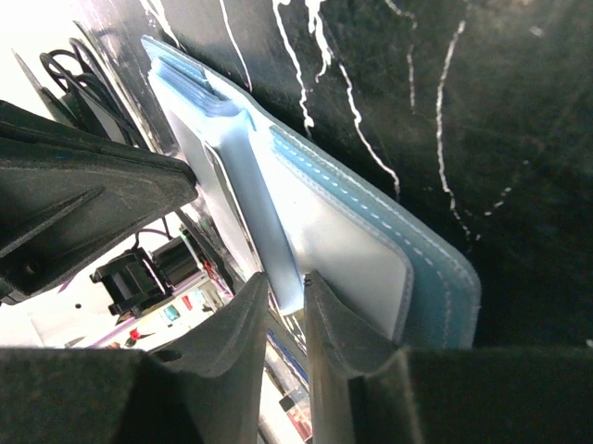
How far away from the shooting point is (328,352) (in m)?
0.075

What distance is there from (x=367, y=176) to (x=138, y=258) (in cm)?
50.8

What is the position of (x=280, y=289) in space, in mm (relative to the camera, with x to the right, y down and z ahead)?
(-6, 26, 150)

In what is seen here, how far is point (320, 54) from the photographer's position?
0.073 m

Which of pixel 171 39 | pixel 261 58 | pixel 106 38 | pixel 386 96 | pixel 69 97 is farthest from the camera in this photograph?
pixel 69 97

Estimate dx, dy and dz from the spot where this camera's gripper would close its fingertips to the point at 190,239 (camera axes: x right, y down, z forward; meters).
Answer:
(-0.144, 0.003, 0.411)

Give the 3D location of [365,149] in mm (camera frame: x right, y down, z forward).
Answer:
(13, -14, 77)

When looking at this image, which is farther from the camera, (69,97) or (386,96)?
(69,97)

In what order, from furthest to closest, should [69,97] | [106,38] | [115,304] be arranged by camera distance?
[115,304], [69,97], [106,38]

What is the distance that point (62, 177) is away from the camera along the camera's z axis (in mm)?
146

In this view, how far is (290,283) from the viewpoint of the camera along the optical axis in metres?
0.150

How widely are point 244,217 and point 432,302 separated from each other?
6.9cm

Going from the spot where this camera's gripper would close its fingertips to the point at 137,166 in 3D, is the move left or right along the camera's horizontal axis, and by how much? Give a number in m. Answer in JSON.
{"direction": "left", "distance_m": 0.057}

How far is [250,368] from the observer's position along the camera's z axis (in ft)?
0.296

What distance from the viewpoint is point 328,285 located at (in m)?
0.128

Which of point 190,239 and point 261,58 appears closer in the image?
point 261,58

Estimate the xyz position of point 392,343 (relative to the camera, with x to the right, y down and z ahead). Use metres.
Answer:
(0.020, 0.025, 0.082)

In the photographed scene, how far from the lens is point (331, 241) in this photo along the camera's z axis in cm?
10.2

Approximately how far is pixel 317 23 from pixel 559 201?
4.7 cm

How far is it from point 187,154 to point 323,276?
3.13 inches

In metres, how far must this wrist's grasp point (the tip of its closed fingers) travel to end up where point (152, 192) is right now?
0.064

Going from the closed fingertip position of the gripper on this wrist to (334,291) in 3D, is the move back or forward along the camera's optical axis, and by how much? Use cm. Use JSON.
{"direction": "back", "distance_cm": 2.6}

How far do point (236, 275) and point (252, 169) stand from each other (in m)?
0.360

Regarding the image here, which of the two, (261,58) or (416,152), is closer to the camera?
(416,152)

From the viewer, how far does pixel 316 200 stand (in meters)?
0.095

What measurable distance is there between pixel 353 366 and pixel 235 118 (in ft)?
0.234

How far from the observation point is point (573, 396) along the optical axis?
0.031 metres
